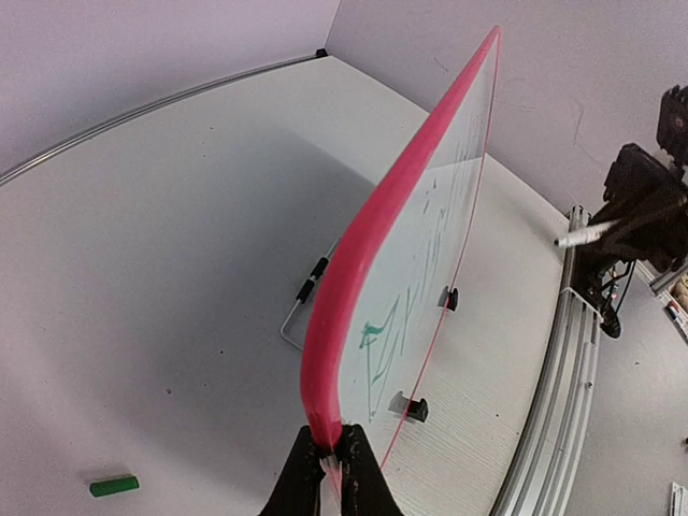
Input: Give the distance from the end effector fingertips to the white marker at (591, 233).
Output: I estimate 8.5 in.
